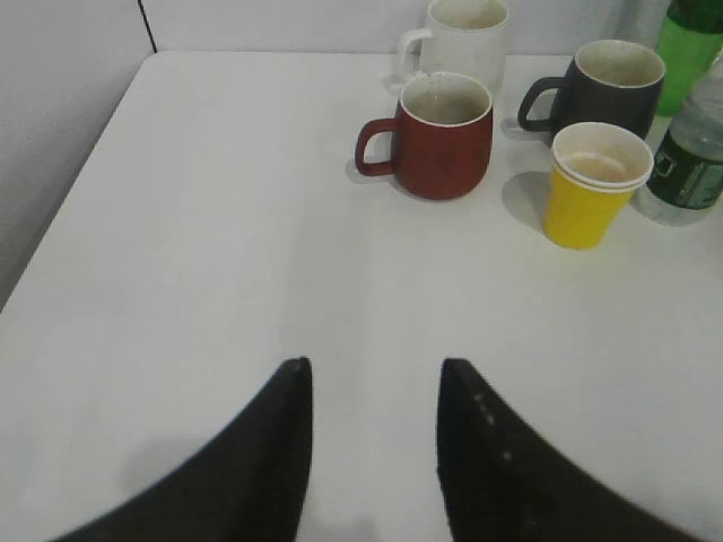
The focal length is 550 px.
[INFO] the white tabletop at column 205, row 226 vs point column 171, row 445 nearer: point column 171, row 445
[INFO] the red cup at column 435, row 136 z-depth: 0.445m
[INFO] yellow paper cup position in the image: column 593, row 186
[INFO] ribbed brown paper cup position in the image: not found
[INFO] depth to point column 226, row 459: 0.079m
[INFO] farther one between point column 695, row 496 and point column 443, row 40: point column 443, row 40
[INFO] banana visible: no
